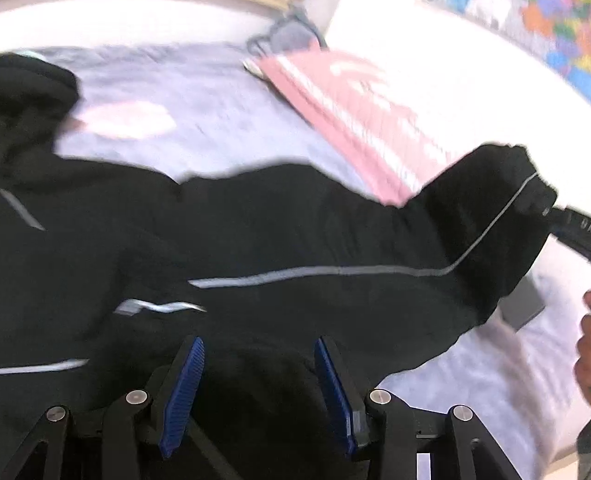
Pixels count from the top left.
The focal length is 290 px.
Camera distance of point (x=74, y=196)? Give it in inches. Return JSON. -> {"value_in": 7.4}
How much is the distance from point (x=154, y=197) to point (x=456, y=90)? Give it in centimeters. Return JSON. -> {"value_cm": 79.9}
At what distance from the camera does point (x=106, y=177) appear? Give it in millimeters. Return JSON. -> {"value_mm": 213}
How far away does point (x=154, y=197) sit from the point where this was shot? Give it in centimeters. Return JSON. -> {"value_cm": 21.9}
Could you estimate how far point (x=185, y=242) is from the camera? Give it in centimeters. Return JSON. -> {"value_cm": 20.0}
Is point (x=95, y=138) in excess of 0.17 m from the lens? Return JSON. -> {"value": true}
